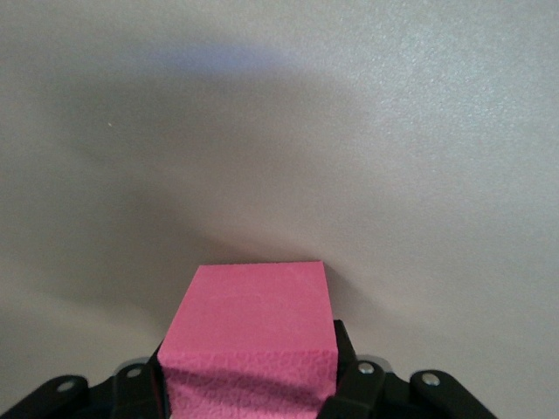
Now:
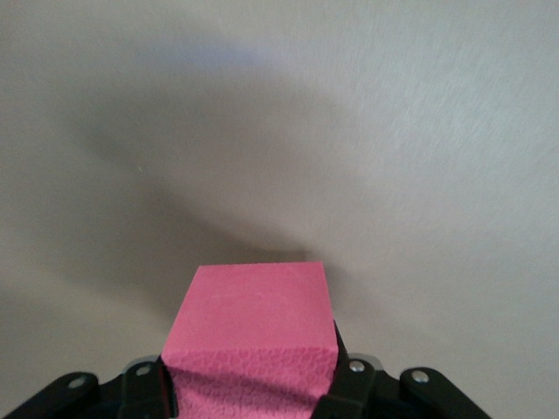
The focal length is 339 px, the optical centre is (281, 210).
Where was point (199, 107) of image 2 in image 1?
[169, 39]
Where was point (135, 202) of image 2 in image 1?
[107, 165]
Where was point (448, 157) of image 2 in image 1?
[474, 76]
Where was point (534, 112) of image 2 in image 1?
out of view
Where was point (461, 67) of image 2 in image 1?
out of view
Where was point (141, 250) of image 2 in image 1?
[120, 222]
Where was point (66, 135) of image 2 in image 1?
[16, 89]
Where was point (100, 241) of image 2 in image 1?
[72, 214]
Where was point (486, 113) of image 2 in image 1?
[521, 14]
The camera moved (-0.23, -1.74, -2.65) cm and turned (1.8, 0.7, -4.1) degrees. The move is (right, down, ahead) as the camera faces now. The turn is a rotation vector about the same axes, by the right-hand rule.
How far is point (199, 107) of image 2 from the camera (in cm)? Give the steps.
Match in image 1: (169, 39)
Lens distortion: small
Corrected for the turn = (169, 39) rotated by (-1.8, -0.7, 4.1) degrees = (178, 44)
Parallax in y = 44 - 107 = -63 px
Pixels from centre = 44 - 210 = -166 px
Depth = (focal length * move down - pixels from centre * move ahead) / parallax = (339 * (-1.74) - (-166) * (-2.65)) / (-63) = (-589.86 - 439.9) / (-63) = -1029.76 / (-63) = 16.3 cm
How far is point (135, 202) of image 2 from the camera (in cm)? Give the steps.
Match in image 1: (107, 165)
Lens distortion: small
Corrected for the turn = (107, 165) rotated by (-1.8, -0.7, 4.1) degrees = (106, 163)
Parallax in y = 163 - 202 = -39 px
Pixels from centre = 163 - 210 = -47 px
Depth = (focal length * move down - pixels from centre * move ahead) / parallax = (339 * (-1.74) - (-47) * (-2.65)) / (-39) = (-589.86 - 124.55) / (-39) = -714.41 / (-39) = 18.3 cm
